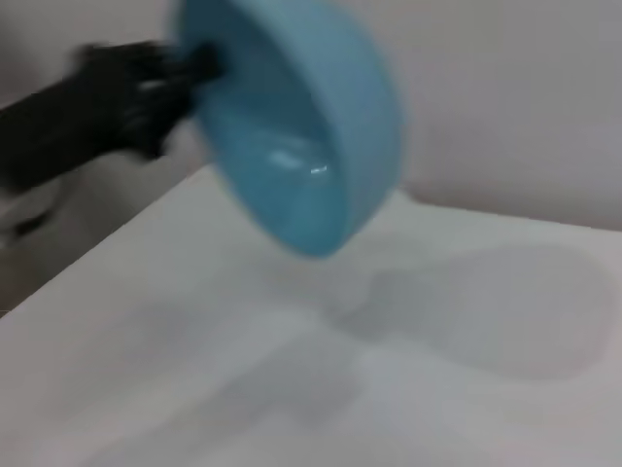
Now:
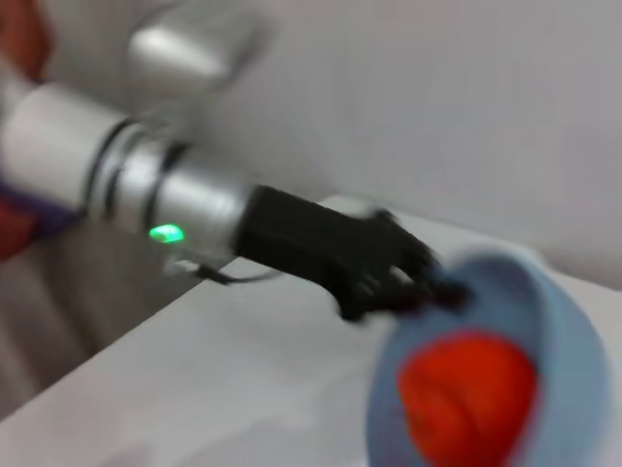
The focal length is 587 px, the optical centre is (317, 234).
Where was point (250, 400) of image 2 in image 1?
[117, 374]
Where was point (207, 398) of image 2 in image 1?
[71, 381]
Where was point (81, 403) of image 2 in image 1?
out of view
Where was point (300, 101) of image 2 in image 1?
hidden
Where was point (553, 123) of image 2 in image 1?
[386, 58]
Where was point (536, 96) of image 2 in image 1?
[368, 33]
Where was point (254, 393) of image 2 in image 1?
[121, 367]
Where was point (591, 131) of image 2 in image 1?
[420, 61]
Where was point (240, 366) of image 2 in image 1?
[105, 344]
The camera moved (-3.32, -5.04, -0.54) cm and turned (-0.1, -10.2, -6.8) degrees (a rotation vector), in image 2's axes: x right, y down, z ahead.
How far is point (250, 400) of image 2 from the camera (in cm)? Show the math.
In image 1: (117, 374)
Lens distortion: small
Without the rotation = (117, 374) rotated by (0.1, 10.2, 6.8) degrees = (214, 349)
Parallax in y = 349 - 400 = -51 px
Pixels from centre = 349 - 234 = 115 px
Depth = (focal length * move down - pixels from centre * move ahead) / parallax = (587 * (-5.04) - 115 * (-0.54)) / (-51) = (-2958.48 - (-62.1)) / (-51) = -2896.38 / (-51) = 56.8 cm
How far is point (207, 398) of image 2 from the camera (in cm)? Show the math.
In image 1: (71, 381)
Lens distortion: small
Without the rotation = (71, 381) rotated by (0.1, 10.2, 6.8) degrees = (172, 349)
Parallax in y = 349 - 398 = -49 px
Pixels from centre = 349 - 234 = 115 px
Depth = (focal length * move down - pixels from centre * move ahead) / parallax = (587 * (-5.04) - 115 * (-0.54)) / (-49) = (-2958.48 - (-62.1)) / (-49) = -2896.38 / (-49) = 59.1 cm
